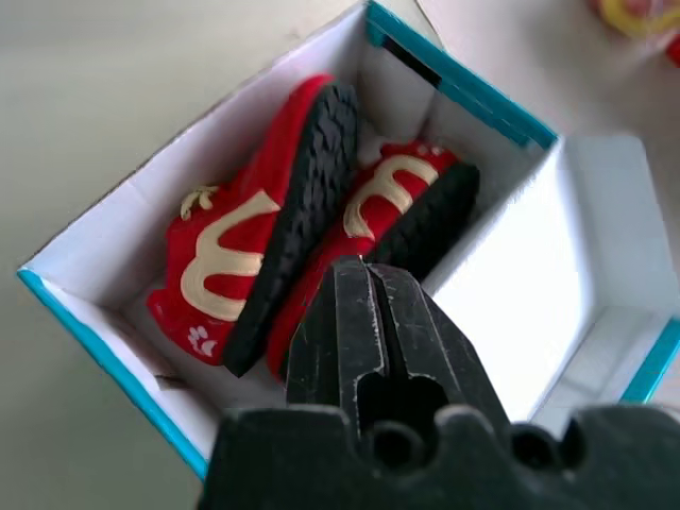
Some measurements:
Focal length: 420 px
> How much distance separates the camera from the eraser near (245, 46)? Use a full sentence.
I don't see an eraser.
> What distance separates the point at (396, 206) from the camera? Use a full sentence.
The z-distance from the camera to the point at (396, 206) is 20.3 centimetres.
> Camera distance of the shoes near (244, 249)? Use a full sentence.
Along the camera's viewing axis, the shoes near (244, 249) is 18.8 centimetres out.
